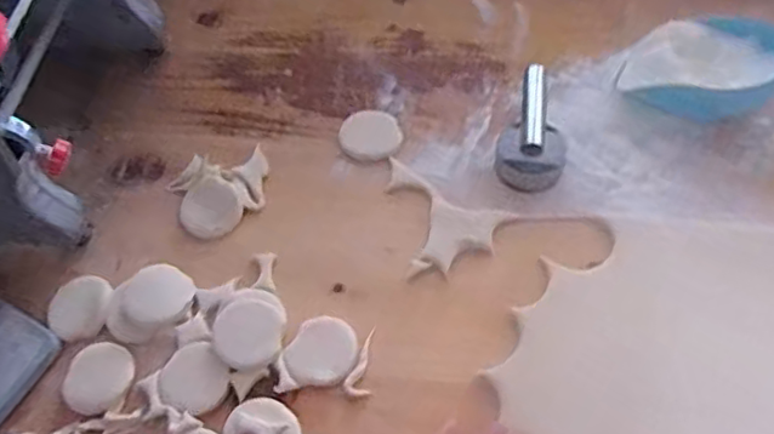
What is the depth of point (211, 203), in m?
0.805
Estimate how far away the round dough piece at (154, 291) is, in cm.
74.3
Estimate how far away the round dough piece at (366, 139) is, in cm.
85.3
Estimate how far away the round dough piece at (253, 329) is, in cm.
72.3
